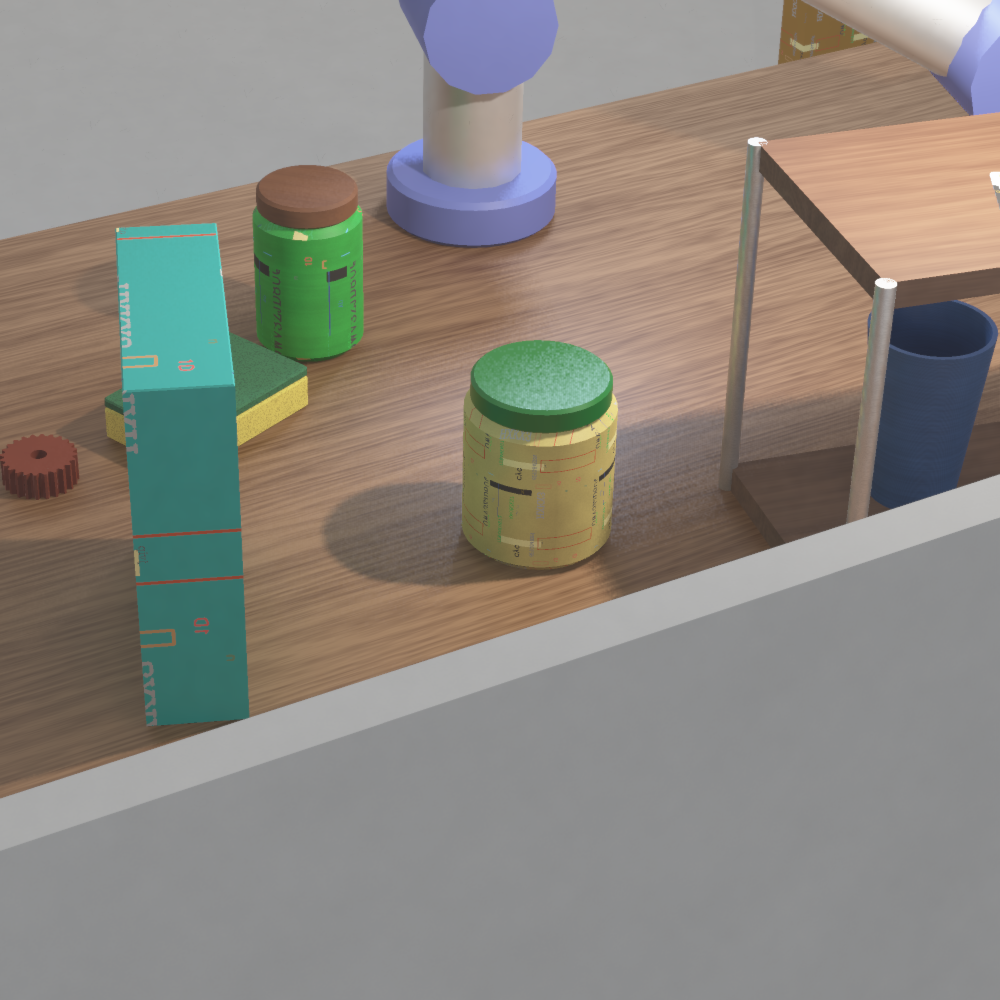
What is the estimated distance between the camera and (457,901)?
0.761 meters

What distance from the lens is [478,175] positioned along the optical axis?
172.8 centimetres

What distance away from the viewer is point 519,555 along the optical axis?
4.605 feet

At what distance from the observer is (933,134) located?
1378 mm

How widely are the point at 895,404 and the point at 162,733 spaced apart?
1.475 ft

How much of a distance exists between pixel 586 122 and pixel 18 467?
630 mm

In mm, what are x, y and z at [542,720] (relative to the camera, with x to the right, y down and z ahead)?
(13, 66, 739)

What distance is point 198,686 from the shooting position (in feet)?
4.200

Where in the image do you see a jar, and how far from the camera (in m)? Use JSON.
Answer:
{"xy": [539, 454], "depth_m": 1.364}

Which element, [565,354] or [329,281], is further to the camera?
[329,281]

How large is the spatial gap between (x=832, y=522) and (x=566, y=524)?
0.160 metres

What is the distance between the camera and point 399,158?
69.70 inches

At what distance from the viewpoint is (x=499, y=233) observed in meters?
1.728

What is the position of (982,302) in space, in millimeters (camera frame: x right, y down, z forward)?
(328, -134, 1686)

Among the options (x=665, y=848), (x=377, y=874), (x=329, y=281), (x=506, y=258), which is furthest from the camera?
(x=506, y=258)

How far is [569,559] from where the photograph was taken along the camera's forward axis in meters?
1.408

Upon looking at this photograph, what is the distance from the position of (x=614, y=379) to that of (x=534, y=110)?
2.443 meters

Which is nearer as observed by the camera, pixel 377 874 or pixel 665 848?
pixel 377 874
